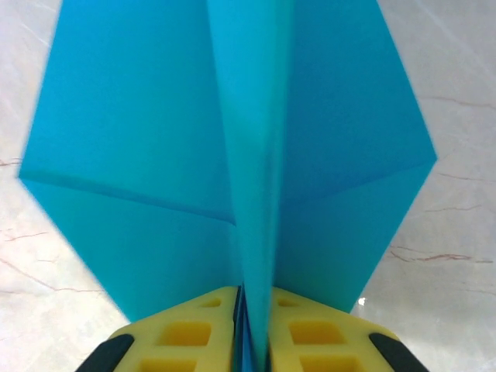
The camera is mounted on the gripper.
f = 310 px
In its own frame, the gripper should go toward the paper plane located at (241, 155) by 0 centimetres to the left and 4 centimetres up.
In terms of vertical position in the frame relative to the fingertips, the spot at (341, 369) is further down.
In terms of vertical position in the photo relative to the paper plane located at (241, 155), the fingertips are further down.
